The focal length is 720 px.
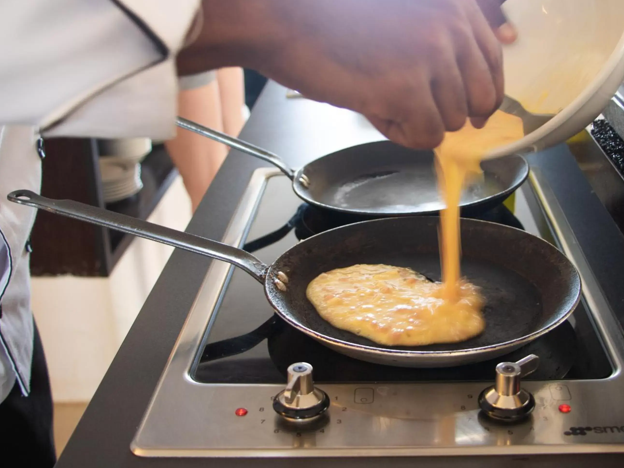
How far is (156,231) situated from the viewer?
0.80 metres

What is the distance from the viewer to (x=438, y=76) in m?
0.53

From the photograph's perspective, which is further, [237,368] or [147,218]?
[147,218]

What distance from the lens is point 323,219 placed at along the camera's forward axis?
41.4 inches

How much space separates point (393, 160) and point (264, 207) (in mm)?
250

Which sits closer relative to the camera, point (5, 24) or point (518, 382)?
point (5, 24)

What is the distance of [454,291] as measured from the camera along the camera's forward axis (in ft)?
2.65

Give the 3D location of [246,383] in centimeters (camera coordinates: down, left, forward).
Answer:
(14, 6, 68)

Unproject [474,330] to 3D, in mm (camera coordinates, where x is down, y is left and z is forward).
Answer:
(100, -168, 749)

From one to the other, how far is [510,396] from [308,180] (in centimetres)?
59

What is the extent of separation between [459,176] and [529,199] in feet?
0.89

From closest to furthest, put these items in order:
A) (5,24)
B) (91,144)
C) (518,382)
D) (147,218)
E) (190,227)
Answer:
(5,24)
(518,382)
(190,227)
(91,144)
(147,218)

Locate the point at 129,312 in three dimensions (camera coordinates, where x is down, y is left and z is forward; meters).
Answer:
(0.23, 0.54, 2.10)

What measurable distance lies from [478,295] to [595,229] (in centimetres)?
23

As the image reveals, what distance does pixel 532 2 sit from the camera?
34.8 inches

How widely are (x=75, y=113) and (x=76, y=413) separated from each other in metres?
1.72

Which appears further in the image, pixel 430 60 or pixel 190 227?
pixel 190 227

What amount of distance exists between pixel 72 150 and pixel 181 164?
38 centimetres

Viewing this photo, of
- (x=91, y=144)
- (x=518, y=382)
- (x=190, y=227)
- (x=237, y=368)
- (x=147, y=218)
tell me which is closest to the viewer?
(x=518, y=382)

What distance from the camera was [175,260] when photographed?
0.92 metres

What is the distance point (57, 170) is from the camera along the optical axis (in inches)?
68.8

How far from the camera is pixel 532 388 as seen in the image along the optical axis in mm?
647

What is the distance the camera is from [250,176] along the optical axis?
119cm
